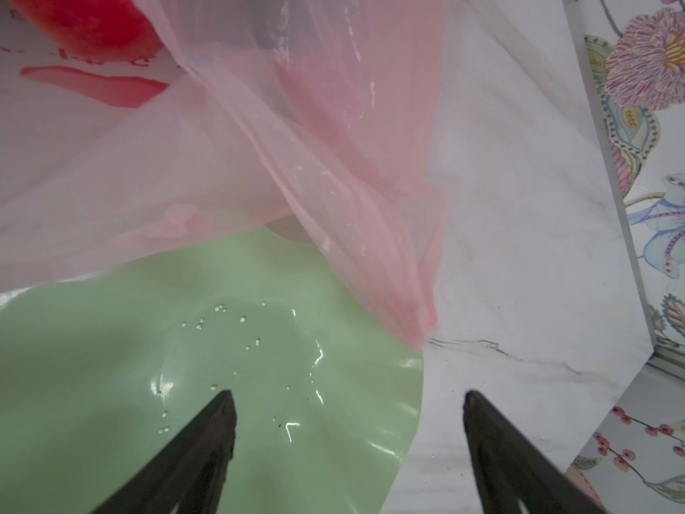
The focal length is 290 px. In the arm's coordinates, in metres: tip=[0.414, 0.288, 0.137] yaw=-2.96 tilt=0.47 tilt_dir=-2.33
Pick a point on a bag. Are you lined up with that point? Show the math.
Bag: at (88, 127)
Going straight down, the gripper lands at: (278, 287)
Gap right in the picture ~ -0.094 m
Gap up in the picture ~ 0.093 m
Picture right, in the arm's axes = (cos(yaw), sin(yaw)) = (cos(-2.96), sin(-2.96)) = (-0.984, -0.181)
Picture up, in the arm's axes = (-sin(yaw), cos(yaw)) = (0.181, -0.984)
Move = gap right * picture right + gap up * picture up = -0.094 * (-0.984, -0.181) + 0.093 * (0.181, -0.984) = (0.109, -0.074) m
Goal = tip + move = (0.414, 0.288) + (0.109, -0.074) = (0.523, 0.214) m
Distance to move = sqrt(0.109**2 + (-0.074)**2) = 0.132 m
Lined up (within 0.02 m)? 0.132 >= 0.02, so no
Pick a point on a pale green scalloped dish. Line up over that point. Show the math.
Pale green scalloped dish: at (88, 359)
Going straight down, the gripper lands at: (278, 287)
Gap right in the picture ~ -0.105 m
Gap up in the picture ~ -0.020 m
Picture right, in the arm's axes = (cos(yaw), sin(yaw)) = (cos(-2.96), sin(-2.96)) = (-0.984, -0.181)
Picture up, in the arm's axes = (-sin(yaw), cos(yaw)) = (0.181, -0.984)
Move = gap right * picture right + gap up * picture up = -0.105 * (-0.984, -0.181) + (-0.020) * (0.181, -0.984) = (0.100, 0.039) m
Goal = tip + move = (0.414, 0.288) + (0.100, 0.039) = (0.514, 0.327) m
Distance to move = sqrt(0.100**2 + 0.039**2) = 0.107 m
Already lined up (within 0.02 m)? 0.107 >= 0.02, so no
